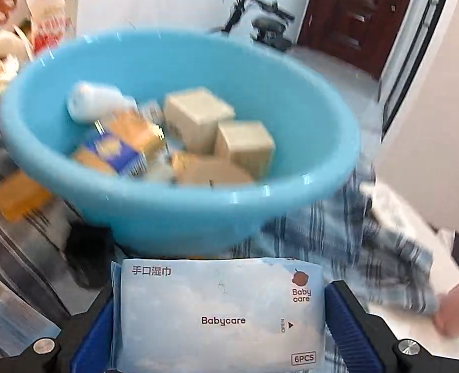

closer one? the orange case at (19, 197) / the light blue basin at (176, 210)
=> the light blue basin
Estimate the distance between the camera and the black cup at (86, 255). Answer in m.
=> roughly 0.173 meters
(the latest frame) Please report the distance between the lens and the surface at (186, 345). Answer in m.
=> roughly 0.088 meters
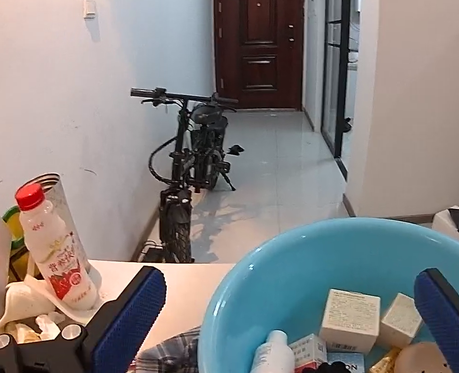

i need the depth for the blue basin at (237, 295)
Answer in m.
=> roughly 0.247 meters
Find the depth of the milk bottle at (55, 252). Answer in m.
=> roughly 0.321 meters
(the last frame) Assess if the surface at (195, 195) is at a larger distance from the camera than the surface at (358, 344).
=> yes
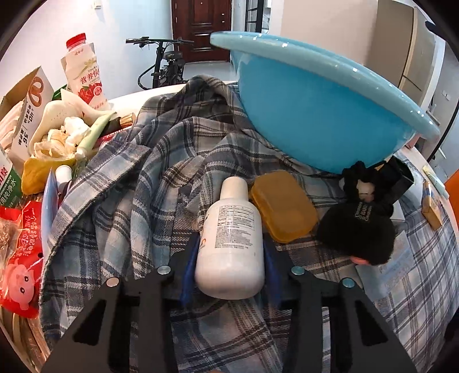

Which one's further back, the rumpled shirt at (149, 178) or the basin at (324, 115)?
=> the rumpled shirt
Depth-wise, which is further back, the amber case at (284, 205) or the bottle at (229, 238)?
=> the amber case
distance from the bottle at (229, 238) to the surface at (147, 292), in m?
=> roughly 0.049 meters
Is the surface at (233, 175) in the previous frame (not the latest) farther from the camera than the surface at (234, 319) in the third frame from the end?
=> yes
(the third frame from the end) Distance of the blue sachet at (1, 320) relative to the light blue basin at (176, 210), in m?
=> roughly 0.157 meters
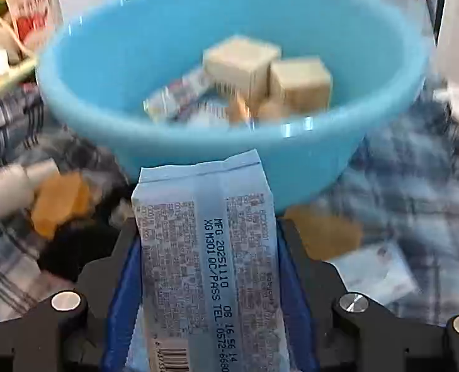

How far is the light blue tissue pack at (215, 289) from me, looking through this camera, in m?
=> roughly 0.104 meters
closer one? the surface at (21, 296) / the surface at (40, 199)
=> the surface at (21, 296)
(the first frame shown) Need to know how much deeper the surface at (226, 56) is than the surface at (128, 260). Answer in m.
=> roughly 0.253 meters
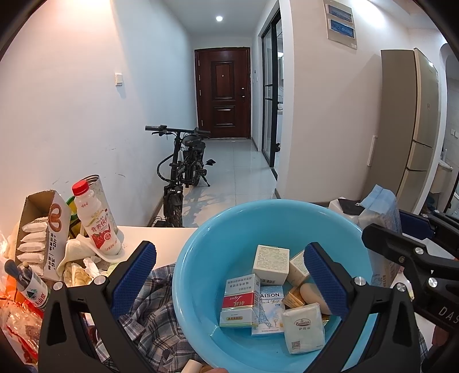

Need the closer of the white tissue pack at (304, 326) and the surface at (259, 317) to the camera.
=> the white tissue pack at (304, 326)
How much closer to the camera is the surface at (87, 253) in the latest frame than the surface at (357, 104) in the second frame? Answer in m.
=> 1.205 meters
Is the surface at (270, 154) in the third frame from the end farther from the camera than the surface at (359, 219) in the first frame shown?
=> no
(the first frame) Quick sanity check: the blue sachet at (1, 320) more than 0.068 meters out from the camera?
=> yes
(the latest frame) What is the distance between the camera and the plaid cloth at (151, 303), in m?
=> roughly 0.232 meters
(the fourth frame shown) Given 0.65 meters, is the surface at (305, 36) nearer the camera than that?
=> yes
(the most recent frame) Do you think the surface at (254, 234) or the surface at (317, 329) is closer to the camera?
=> the surface at (317, 329)
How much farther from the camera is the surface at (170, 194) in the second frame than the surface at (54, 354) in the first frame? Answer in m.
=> 1.230 meters
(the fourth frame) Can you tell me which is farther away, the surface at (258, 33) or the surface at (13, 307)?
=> the surface at (258, 33)
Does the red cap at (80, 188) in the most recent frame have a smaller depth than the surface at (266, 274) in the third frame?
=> no
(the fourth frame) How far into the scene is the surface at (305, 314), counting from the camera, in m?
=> roughly 0.079 meters
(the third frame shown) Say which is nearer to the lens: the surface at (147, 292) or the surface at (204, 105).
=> the surface at (147, 292)
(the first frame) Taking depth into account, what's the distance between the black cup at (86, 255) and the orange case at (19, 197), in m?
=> roughly 0.133 meters
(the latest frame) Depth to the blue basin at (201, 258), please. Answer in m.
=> roughly 0.235 meters
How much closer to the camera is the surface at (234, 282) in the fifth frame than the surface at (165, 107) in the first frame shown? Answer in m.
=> 0.065 meters
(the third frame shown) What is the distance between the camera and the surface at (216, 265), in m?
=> roughly 0.080 meters
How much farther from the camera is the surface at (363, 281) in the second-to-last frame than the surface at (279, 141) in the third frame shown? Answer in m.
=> 0.056 meters
